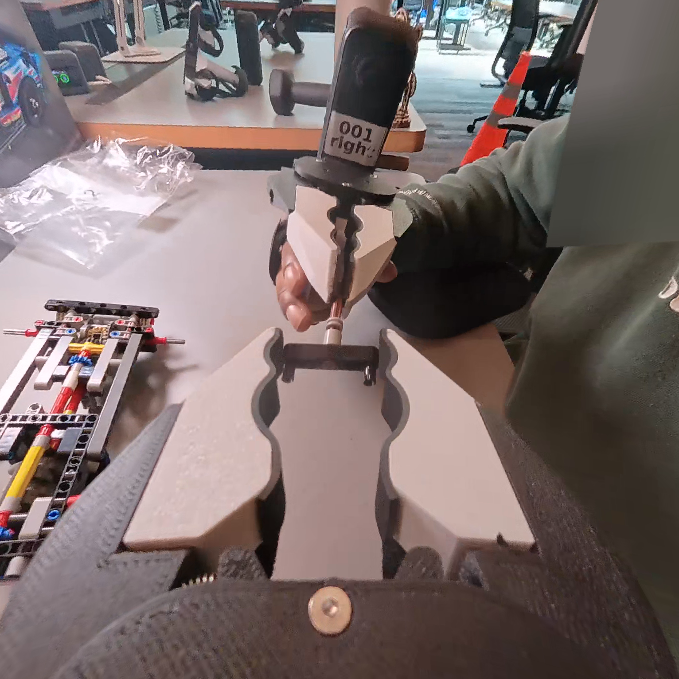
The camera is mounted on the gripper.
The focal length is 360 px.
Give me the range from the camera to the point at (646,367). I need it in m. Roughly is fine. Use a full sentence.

The point at (646,367) appears at a camera distance of 0.21 m.

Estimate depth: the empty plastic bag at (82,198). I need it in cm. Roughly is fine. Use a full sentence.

The empty plastic bag at (82,198) has a depth from the camera of 49 cm.

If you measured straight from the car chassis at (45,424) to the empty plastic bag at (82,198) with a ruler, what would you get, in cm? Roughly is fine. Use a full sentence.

The estimated distance from the empty plastic bag at (82,198) to the car chassis at (45,424) is 39 cm.

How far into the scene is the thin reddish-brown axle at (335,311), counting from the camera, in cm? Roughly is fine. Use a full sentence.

The z-distance from the camera to the thin reddish-brown axle at (335,311) is 16 cm.

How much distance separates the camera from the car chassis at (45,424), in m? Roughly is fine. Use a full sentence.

The range from the camera to the car chassis at (45,424) is 0.22 m.

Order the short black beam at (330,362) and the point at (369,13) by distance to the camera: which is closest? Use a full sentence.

Comparing the short black beam at (330,362) and the point at (369,13), the smaller distance from the camera belongs to the short black beam at (330,362).

